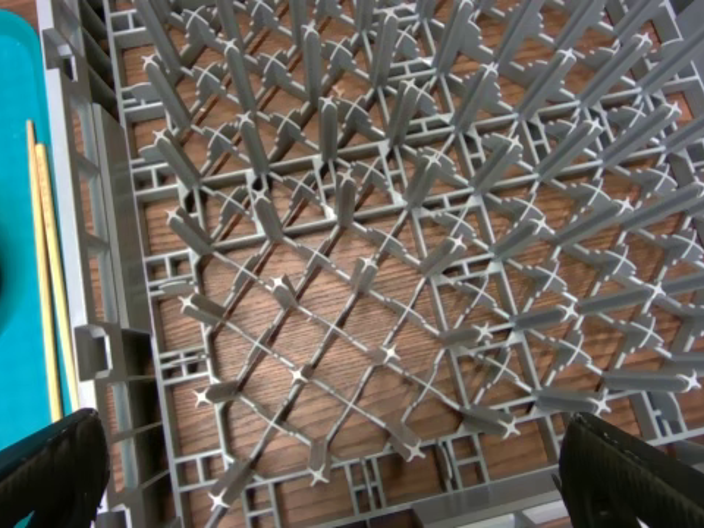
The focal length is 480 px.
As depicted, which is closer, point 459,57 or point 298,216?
point 298,216

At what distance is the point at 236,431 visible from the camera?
13.12 inches

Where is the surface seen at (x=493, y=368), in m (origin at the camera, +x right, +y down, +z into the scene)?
(0.099, 0.073, 0.338)

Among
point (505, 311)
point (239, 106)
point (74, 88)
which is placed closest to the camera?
point (74, 88)

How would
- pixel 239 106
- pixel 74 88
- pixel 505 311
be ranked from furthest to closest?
1. pixel 239 106
2. pixel 505 311
3. pixel 74 88

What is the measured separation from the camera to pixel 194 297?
0.880 feet

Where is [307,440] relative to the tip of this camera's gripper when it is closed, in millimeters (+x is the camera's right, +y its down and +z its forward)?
(-26, 86, 227)

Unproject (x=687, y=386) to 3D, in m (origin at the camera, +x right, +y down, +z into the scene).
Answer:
(0.183, 0.067, 0.265)

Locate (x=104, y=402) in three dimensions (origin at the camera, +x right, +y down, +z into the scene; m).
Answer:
(-0.133, 0.074, 0.249)

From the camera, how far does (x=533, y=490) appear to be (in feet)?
0.977

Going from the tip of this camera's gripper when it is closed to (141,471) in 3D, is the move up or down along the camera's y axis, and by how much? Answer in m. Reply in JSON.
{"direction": "down", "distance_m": 0.089}

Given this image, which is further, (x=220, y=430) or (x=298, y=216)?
(x=298, y=216)

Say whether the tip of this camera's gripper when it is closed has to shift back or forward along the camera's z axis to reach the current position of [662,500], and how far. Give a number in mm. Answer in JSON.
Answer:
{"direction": "back", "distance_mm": 26}

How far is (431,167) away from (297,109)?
0.433 ft

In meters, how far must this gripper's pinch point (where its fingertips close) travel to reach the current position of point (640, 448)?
0.053

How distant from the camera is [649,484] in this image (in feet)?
0.234

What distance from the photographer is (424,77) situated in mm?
387

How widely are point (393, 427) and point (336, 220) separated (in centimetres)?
15.2

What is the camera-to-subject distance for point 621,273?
0.351 metres

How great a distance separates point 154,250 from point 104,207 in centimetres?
6.0

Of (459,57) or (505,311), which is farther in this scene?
(459,57)

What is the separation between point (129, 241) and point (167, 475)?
0.162m

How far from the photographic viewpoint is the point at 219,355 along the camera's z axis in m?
0.343

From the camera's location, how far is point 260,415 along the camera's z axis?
33.4 centimetres

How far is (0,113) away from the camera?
377 mm

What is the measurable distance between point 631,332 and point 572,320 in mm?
40

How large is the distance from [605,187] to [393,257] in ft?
0.581
